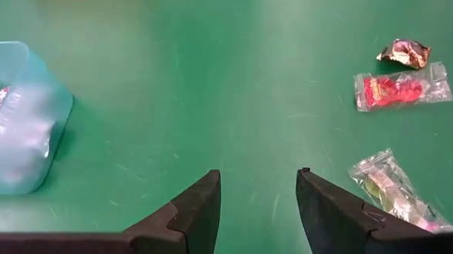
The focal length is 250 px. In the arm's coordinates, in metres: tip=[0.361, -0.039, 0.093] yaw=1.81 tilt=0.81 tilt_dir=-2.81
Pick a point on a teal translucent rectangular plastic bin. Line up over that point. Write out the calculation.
Teal translucent rectangular plastic bin: pixel (28, 123)
Spot straight below the gripper: (262, 214)
Error right in the image ≈ -0.191 m
Error up in the image ≈ 0.070 m
Image right, in the arm's axes = (cos(yaw), sin(yaw)) = (cos(1.81), sin(1.81)) = (-0.237, 0.972)
Image up, in the arm's axes = (-sin(yaw), cos(yaw)) = (-0.972, -0.237)
Move = error right · image right + error up · image up = -0.191 · (-0.237, 0.972) + 0.070 · (-0.972, -0.237) = (-0.023, -0.202) m
Target = tip + move = (0.361, -0.039) + (-0.023, -0.202) = (0.338, -0.241) m
Length of the move = √((-0.023)² + (-0.202)²) = 0.203 m
Lined up before moving (within 0.02 m)? 0.203 ≥ 0.02, so no
